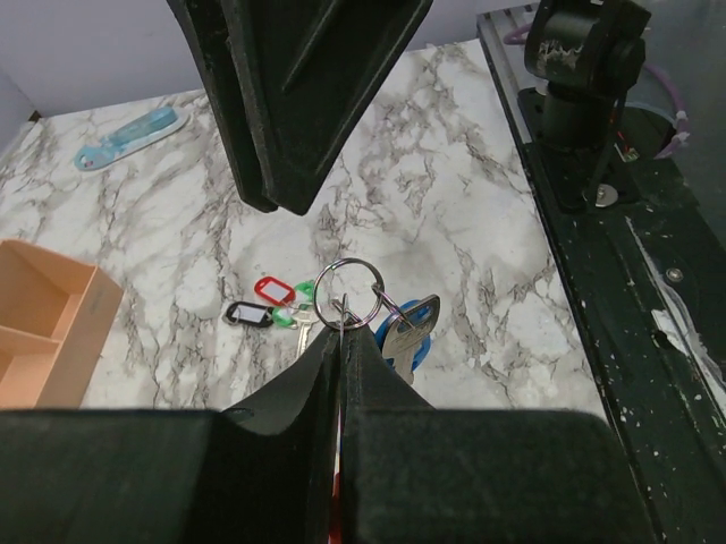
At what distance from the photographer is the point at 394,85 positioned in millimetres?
588

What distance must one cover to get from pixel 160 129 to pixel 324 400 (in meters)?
0.647

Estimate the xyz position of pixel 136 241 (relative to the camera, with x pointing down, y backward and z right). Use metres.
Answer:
(-0.040, -0.492, -0.256)

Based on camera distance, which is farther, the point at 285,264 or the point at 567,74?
the point at 285,264

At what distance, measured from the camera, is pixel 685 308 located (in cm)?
33.1

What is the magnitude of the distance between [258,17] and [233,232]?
1.213 ft

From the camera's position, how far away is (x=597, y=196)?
0.398m

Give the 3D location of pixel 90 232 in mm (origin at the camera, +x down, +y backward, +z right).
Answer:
(-53, -516, -324)

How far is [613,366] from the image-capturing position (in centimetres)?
31.9

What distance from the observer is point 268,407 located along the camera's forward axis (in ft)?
0.258

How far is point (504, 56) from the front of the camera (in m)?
0.577

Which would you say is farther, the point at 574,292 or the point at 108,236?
the point at 108,236

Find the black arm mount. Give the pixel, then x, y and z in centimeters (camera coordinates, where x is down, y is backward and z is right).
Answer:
(636, 215), at (-5.5, -39.1, 23.9)

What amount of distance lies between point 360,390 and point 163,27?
2.415ft

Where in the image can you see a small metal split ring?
[346,292]

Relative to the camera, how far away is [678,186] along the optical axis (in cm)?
40.2

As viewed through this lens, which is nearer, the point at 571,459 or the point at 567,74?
the point at 571,459

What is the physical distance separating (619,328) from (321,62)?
30.7 centimetres

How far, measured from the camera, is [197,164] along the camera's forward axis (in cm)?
55.8

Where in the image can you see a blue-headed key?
[410,339]
